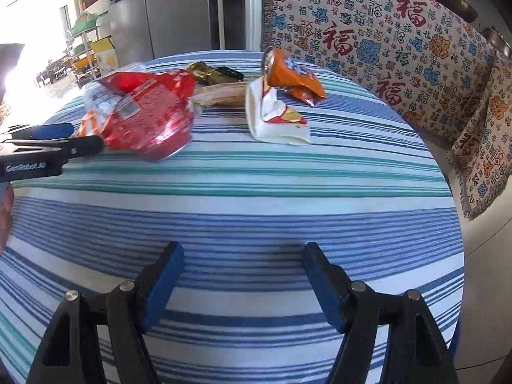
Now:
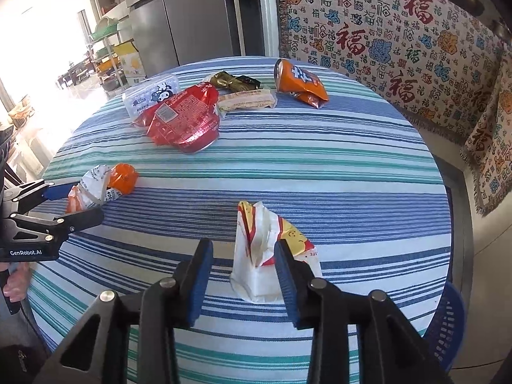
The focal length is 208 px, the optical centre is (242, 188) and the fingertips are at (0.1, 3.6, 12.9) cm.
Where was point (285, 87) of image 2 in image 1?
[276, 79]
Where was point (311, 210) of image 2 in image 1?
[316, 237]
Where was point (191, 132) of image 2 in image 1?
[154, 133]
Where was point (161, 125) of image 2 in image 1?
[118, 122]
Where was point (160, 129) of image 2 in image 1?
[116, 127]
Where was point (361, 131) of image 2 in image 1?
[364, 134]
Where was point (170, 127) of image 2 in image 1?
[129, 126]
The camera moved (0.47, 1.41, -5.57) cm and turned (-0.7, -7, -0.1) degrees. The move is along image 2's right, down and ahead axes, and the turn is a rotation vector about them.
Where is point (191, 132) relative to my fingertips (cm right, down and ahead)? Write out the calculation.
In image 1: (154, 133)
Lens distortion: small
With the camera's turn undone = (154, 133) rotated by (0.7, 7, 0.1) degrees = (182, 133)
Disparity in x = 182 - 191 = -9 px, too small to triangulate
Depth by eye ≈ 22.1 cm
Right of the camera ≈ -5.7 cm
Down from the camera ≈ -6.3 cm
Offset = (right, down, depth) - fingertips = (-5.7, -6.3, 22.1) - (0.1, 3.6, 12.9) = (-5.8, -9.9, 9.2) cm
Between the fingers? no
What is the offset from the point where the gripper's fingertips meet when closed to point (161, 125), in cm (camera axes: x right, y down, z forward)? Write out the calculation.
In image 1: (118, 122)
Lens distortion: too large to triangulate
Depth by eye ≈ 22.7 cm
Right of the camera ≈ -9.7 cm
Down from the camera ≈ -7.6 cm
Offset = (right, down, depth) - fingertips = (-9.7, -7.6, 22.7) - (0.1, 3.6, 12.9) = (-9.8, -11.2, 9.8) cm
Between the fingers? no
